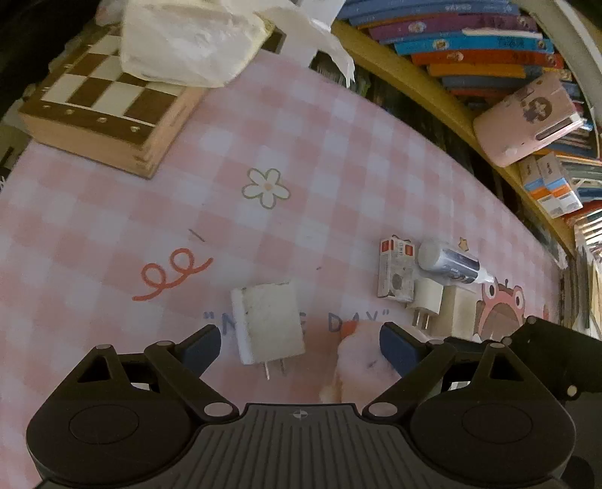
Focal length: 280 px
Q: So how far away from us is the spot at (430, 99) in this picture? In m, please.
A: 0.299 m
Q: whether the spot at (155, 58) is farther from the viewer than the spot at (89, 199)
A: Nope
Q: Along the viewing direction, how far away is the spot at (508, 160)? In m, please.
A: 0.305 m
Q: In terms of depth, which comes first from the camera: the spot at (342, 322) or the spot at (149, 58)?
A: The spot at (149, 58)
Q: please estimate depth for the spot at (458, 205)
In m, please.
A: 0.322 m
